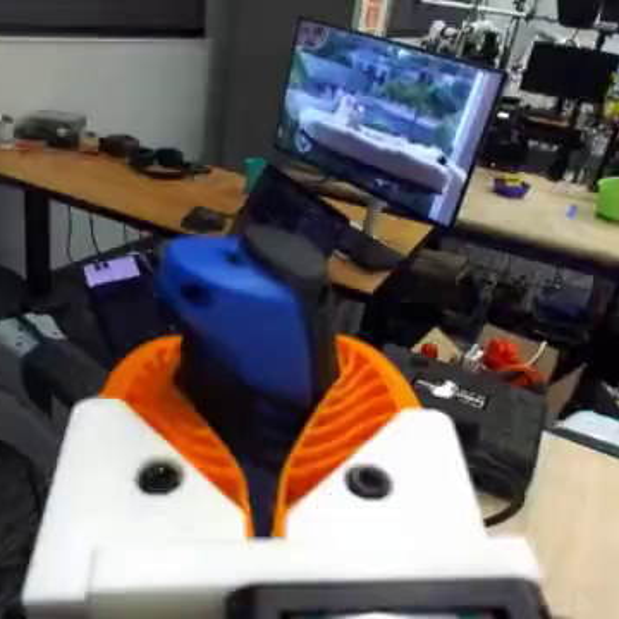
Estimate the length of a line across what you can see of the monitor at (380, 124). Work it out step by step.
Physical span ≈ 36.1 cm
Edge pixels: (363, 190), (402, 46)
Span in pixels = √((402 − 363)² + (190 − 46)²) = 149 px
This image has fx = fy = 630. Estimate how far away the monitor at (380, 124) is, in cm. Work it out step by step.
Depth = focal length × physical span ÷ span in pixels = 630 × 36.1 ÷ 149 = 152.6 cm
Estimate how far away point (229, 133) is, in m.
3.513
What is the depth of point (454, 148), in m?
1.438
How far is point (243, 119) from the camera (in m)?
3.433
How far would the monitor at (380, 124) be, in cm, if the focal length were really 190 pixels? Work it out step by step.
Depth = focal length × physical span ÷ span in pixels = 190 × 36.1 ÷ 149 = 46.0 cm
